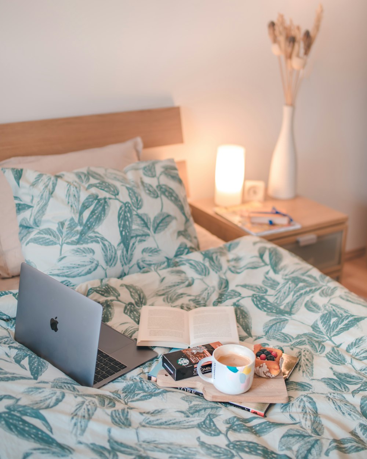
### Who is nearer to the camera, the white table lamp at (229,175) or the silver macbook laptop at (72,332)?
The silver macbook laptop is closer to the camera.

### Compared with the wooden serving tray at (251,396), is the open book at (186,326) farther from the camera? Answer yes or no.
Yes.

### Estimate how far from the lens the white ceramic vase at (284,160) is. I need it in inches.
About 95.6 in.

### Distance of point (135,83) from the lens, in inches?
About 88.9 in.

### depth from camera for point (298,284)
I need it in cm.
Close to 170.8 cm.

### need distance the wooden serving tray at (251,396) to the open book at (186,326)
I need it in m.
About 0.288 m apart.

